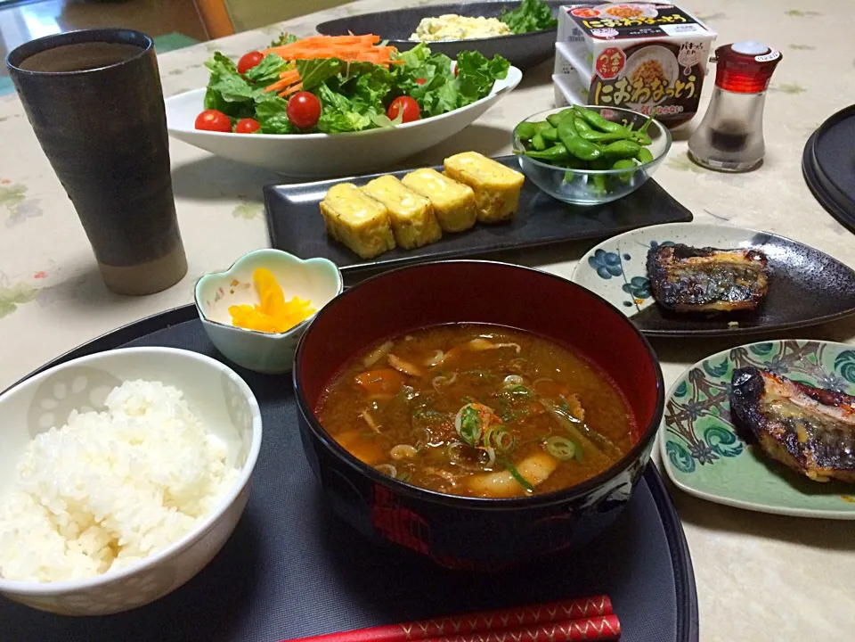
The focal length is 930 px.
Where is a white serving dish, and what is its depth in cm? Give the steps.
Location: (329, 144)
Opposite edges: (174, 136), (518, 83)
Size in the image = √((518 − 174)² + (136 − 83)²) = 348 px
Real size ≈ 23.4 cm
Depth = focal length × real size / size in the image = 930 × 23.4 / 348 = 62.5 cm
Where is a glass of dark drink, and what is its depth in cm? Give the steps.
Location: (108, 148)
Opposite edges: (69, 34), (156, 291)
Size in the image = √((156 − 69)² + (291 − 34)²) = 271 px
Real size ≈ 13.6 cm
Depth = focal length × real size / size in the image = 930 × 13.6 / 271 = 46.7 cm
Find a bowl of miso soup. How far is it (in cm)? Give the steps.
Location: (476, 410)
Opposite edges: (297, 391), (655, 429)
Size in the image = √((655 − 297)² + (429 − 391)²) = 360 px
Real size ≈ 14.8 cm
Depth = focal length × real size / size in the image = 930 × 14.8 / 360 = 38.2 cm
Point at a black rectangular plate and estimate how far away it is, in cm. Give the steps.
Location: (475, 242)
Opposite edges: (268, 227), (688, 217)
Size in the image = √((688 − 268)² + (227 − 217)²) = 420 px
Real size ≈ 25.6 cm
Depth = focal length × real size / size in the image = 930 × 25.6 / 420 = 56.7 cm
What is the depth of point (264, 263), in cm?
48.4
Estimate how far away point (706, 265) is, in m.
0.49
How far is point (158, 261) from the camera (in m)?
0.51
